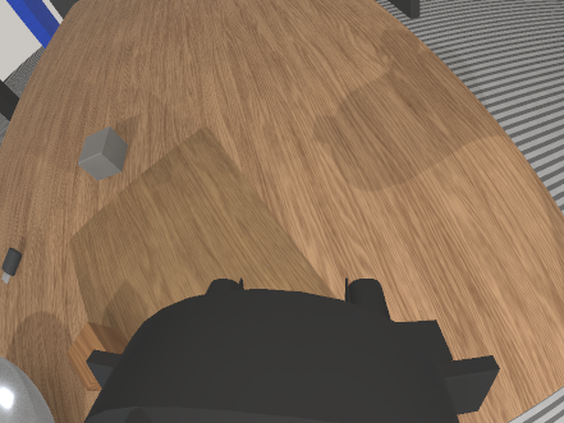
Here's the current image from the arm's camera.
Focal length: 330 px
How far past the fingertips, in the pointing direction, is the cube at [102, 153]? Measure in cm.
23.3cm
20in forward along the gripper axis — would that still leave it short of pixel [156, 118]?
No
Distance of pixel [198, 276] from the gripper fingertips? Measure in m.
0.194m
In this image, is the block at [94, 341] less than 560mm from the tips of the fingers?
Yes
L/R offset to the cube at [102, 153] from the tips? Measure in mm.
Left 248mm
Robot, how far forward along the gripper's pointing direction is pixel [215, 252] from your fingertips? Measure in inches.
6.1in
